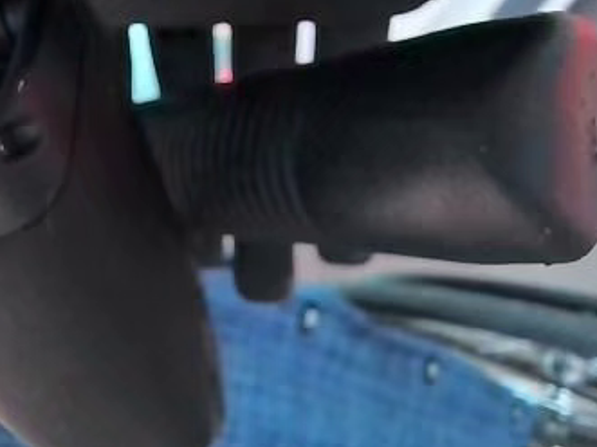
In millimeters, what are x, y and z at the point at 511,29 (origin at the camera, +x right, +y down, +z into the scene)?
(26, -25, 76)

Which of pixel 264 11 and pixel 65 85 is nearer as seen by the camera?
pixel 65 85

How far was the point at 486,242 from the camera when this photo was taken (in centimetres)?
7.6

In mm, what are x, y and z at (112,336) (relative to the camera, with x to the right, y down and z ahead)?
(-24, 15, 68)

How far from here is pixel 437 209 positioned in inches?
2.91

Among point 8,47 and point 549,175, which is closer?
point 8,47

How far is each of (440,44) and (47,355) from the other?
0.066 metres

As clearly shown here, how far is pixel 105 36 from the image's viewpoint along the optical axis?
0.064 meters

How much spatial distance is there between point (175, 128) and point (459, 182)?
0.141 ft

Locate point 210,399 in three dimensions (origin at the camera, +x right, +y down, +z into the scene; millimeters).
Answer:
(-14, 28, 88)

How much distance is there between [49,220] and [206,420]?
48 mm

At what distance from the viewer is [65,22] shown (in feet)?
0.182

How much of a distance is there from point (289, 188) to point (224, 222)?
0.013 m

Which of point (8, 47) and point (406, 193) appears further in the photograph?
point (406, 193)

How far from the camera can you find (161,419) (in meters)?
0.081

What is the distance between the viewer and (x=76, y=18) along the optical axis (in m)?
0.057

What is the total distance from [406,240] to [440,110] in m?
0.018

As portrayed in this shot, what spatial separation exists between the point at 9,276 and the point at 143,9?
41 mm

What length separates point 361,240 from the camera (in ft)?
0.261

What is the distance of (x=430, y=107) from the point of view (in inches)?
2.83

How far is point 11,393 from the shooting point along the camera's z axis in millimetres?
68
